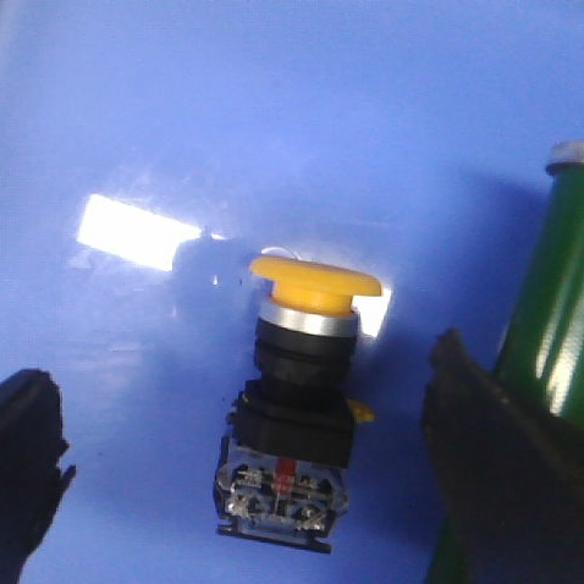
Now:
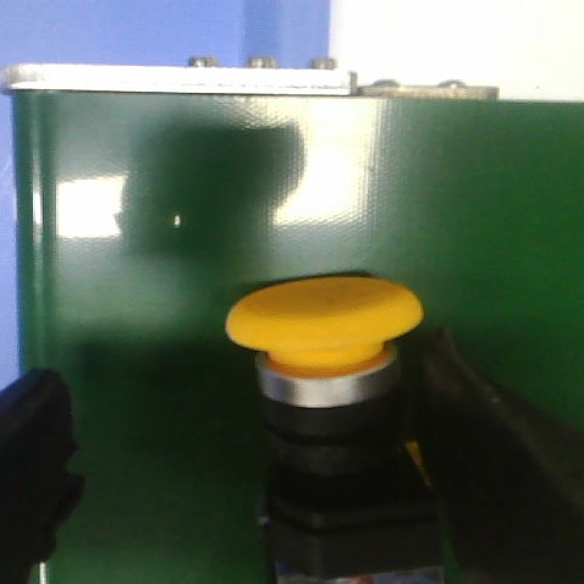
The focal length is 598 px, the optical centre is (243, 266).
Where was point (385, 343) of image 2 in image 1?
moved
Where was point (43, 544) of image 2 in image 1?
on the gripper
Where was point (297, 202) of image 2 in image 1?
out of view
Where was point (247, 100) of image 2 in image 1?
out of view
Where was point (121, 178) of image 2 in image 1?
out of view
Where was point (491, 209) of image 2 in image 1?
out of view
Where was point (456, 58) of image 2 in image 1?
out of view
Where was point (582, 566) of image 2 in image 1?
on the gripper
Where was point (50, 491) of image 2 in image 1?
on the gripper
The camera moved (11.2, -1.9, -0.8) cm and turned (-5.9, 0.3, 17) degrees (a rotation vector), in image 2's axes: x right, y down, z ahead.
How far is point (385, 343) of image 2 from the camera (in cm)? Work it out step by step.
Match in image 1: it moved, so can't triangulate
Depth ≈ 12.4 cm
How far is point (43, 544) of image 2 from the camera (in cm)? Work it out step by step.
Match in image 1: it moves with the camera, so can't triangulate
Depth ≈ 10.1 cm
